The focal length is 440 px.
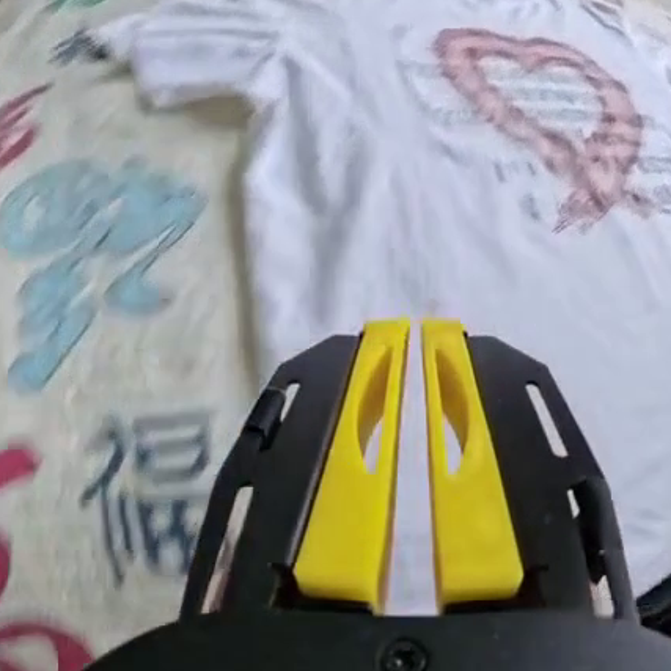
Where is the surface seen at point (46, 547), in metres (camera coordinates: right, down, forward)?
(-0.199, 0.140, 0.246)

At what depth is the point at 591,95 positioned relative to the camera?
47.6 centimetres

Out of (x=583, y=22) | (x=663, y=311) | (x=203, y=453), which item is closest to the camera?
(x=203, y=453)

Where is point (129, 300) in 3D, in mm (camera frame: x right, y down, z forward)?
(-162, -25, 330)

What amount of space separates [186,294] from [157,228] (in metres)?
0.072

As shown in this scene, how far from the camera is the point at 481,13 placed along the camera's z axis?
524 mm

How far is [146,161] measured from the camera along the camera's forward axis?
1.262 feet

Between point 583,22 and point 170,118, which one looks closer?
point 170,118

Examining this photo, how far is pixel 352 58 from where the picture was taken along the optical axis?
44.2cm

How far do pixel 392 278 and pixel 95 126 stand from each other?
0.347 meters

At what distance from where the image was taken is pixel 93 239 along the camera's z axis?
0.349 m

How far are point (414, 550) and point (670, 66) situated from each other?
3.240ft

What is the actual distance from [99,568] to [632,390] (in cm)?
43.1

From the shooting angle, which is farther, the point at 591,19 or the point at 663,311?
the point at 591,19

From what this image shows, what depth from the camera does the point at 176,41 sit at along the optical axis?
0.432 meters

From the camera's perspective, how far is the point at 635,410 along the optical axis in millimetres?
315

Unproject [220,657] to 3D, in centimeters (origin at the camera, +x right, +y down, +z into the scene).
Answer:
(-1.7, 4.3, 5.0)

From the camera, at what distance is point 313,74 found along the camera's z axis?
0.425 m

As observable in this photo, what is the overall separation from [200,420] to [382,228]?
0.205 m

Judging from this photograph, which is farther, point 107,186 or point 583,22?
point 583,22

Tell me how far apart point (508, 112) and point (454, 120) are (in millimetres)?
77

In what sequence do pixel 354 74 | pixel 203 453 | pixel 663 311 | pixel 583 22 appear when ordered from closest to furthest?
pixel 203 453 < pixel 663 311 < pixel 354 74 < pixel 583 22

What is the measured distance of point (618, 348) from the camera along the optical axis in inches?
13.21
